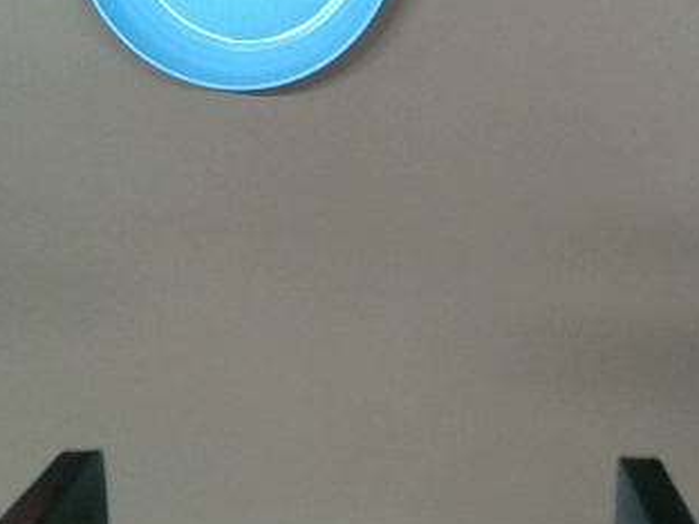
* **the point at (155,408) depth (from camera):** 62.1 cm
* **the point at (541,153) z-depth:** 54.1 cm
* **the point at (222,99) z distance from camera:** 55.6 cm
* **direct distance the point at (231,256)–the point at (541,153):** 21.3 cm
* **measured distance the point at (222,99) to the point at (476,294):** 20.7 cm
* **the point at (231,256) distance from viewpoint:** 58.4 cm
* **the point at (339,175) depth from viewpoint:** 56.1 cm
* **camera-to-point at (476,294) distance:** 57.2 cm
